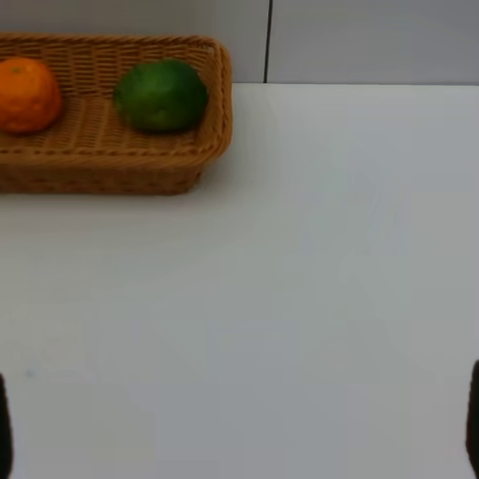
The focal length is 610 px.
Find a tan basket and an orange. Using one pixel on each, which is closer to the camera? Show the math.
Tan basket: pixel (87, 154), depth ≈ 48.7 cm
Orange: pixel (21, 99), depth ≈ 55.6 cm
Depths: 48.7 < 55.6
Answer: tan basket
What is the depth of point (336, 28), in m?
0.61
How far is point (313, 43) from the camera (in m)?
0.63
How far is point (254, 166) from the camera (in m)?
0.57
